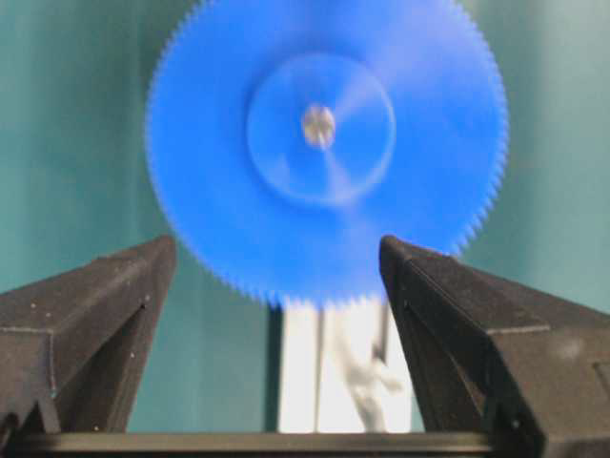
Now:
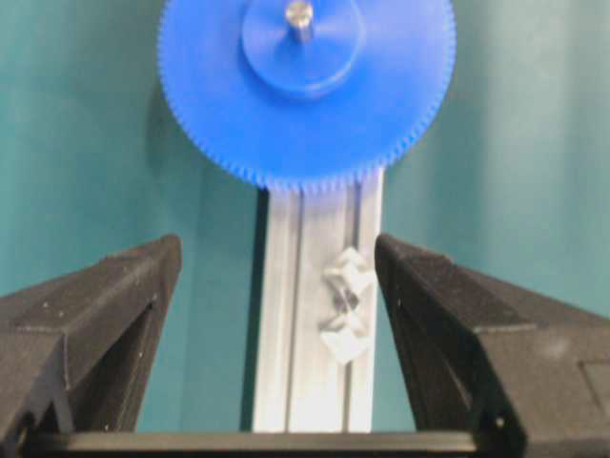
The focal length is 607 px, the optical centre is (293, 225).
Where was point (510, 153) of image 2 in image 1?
[562, 234]
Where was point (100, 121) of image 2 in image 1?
[80, 193]
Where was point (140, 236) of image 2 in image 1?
hidden
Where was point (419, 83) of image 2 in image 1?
[466, 187]
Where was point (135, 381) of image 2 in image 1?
on the gripper
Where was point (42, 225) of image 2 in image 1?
hidden
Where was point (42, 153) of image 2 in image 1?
[16, 232]
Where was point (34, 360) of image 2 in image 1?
on the gripper
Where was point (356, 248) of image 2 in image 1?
[385, 363]
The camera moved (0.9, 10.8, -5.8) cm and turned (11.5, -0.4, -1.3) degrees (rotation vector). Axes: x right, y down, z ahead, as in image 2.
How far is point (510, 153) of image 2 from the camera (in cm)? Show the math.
Match in image 1: (562, 234)
Lens distortion: small
Corrected for the turn = (562, 234) rotated by (-11.5, 0.4, 1.3) degrees = (572, 365)
Shift in y = 365 - 153 = 212 px
Pixels from centre = 365 - 225 = 140 px
Depth = (focal length * move down - pixels from centre * move ahead) / shift = (607 * 10.8 - 140 * (-5.8)) / 212 = (6555.6 - (-812)) / 212 = 7367.6 / 212 = 34.8 cm
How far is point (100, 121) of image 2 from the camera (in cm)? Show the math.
Match in image 1: (80, 193)
Lens distortion: small
Corrected for the turn = (80, 193) rotated by (-11.5, 0.4, 1.3) degrees = (82, 311)
Shift in y = 311 - 121 = 190 px
Pixels from centre = 311 - 225 = 86 px
Depth = (focal length * move down - pixels from centre * move ahead) / shift = (607 * 10.8 - 86 * (-5.8)) / 190 = (6555.6 - (-498.8)) / 190 = 7054.4 / 190 = 37.1 cm
